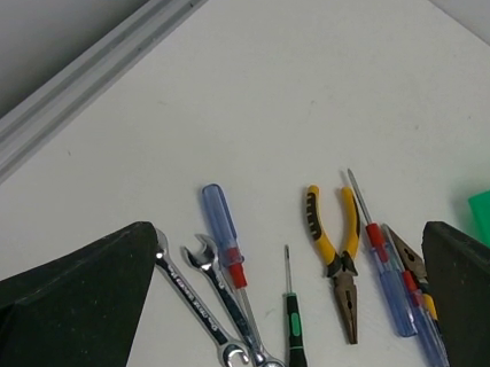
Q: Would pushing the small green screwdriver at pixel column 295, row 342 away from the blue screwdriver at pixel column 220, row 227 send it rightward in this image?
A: Yes
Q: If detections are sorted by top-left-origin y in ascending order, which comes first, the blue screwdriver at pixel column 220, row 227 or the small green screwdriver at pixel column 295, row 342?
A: The blue screwdriver
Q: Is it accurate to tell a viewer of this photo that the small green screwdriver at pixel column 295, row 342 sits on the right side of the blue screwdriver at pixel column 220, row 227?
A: Yes
